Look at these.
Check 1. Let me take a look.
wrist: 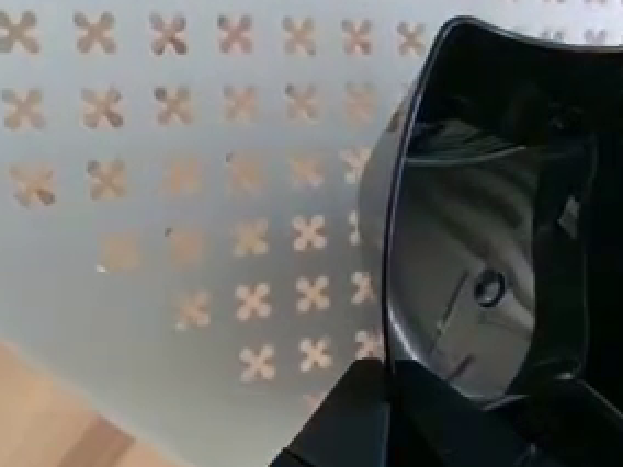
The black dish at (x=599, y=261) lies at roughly 5.8 inches from the camera.
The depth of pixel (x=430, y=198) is 5.3 inches.
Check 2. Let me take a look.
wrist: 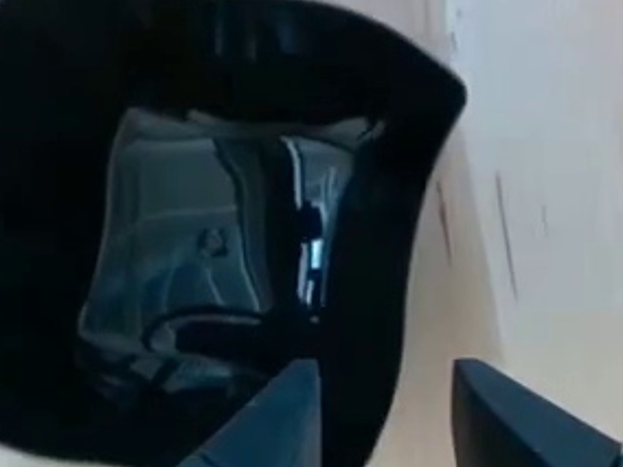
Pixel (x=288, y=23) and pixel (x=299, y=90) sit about 0.6 inches from each other.
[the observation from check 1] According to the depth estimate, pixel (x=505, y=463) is 2.8 inches from the camera.
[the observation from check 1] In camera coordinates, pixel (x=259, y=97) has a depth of 4.9 inches.
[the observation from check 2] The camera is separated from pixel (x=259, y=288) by 6.0 inches.
